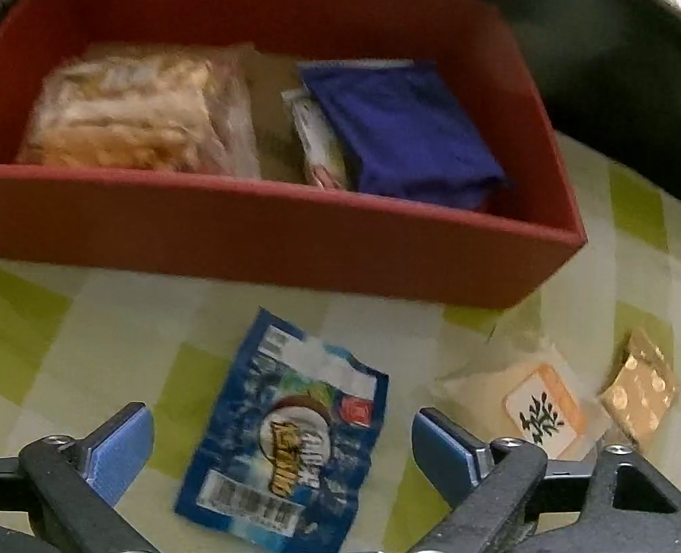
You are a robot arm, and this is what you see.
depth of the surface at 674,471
~23.1 centimetres
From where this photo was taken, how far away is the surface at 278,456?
~18.2 centimetres
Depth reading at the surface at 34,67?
~22.2 centimetres
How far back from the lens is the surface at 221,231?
~18.8 centimetres
